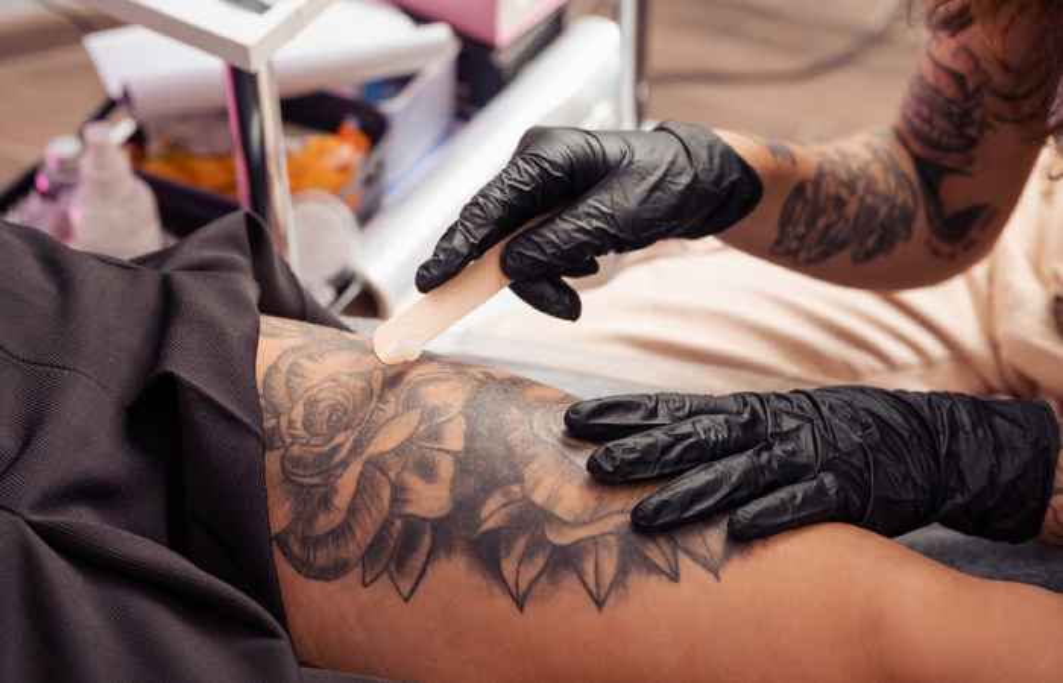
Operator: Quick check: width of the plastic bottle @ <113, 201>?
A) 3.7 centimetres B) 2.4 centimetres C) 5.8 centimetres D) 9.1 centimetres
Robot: C
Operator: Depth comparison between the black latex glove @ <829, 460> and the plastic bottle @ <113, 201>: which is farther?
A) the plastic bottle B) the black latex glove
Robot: A
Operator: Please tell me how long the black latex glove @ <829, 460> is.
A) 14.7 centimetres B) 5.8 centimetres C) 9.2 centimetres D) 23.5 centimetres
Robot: D
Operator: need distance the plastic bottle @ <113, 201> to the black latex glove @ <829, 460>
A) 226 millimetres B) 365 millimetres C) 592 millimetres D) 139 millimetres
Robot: C
